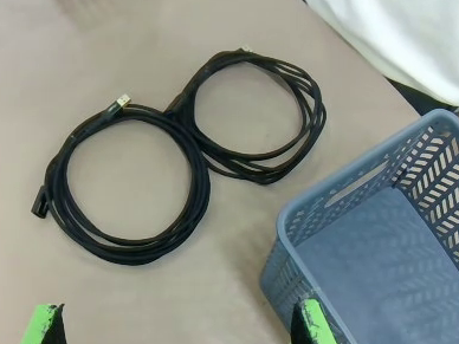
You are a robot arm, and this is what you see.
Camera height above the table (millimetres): 391
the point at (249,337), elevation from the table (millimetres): 0
